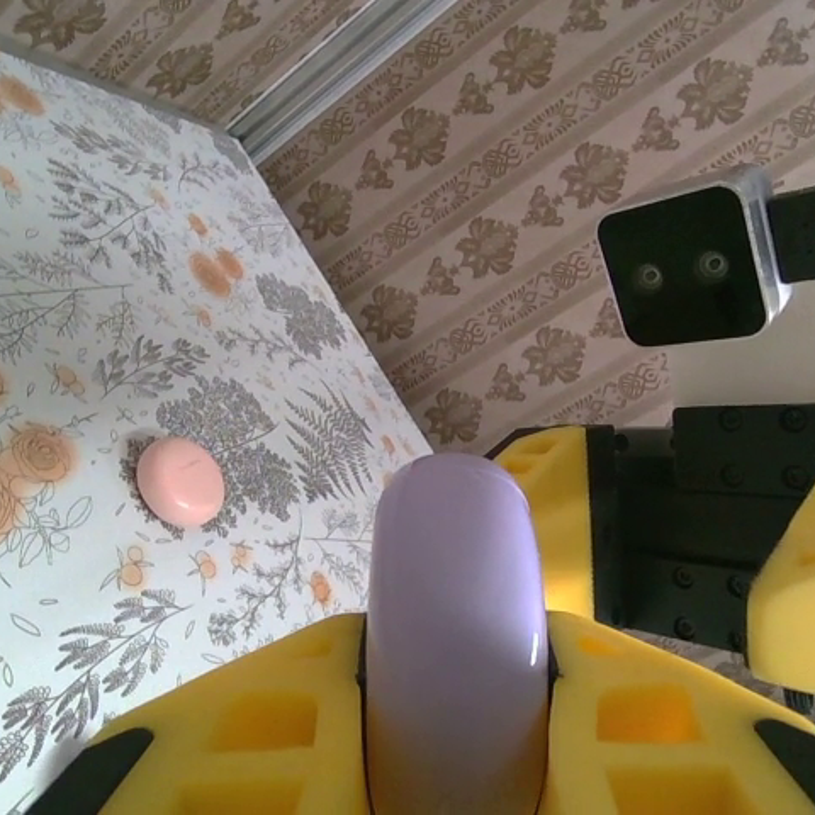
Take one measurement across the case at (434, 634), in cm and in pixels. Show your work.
Real size: about 2.0 cm
Opposite edges: (367, 634), (547, 634)
Apparent size = 547 - 367 = 180 px
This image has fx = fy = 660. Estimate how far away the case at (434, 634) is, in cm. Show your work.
Distance from the camera = focal length * real size / apparent size = 660 * 2.0 / 180 = 7.3 cm
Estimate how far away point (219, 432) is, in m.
0.416
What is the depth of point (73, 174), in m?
0.423
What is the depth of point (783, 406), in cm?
17.1
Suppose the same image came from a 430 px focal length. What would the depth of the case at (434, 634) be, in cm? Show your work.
Distance from the camera = focal length * real size / apparent size = 430 * 2.0 / 180 = 4.8 cm
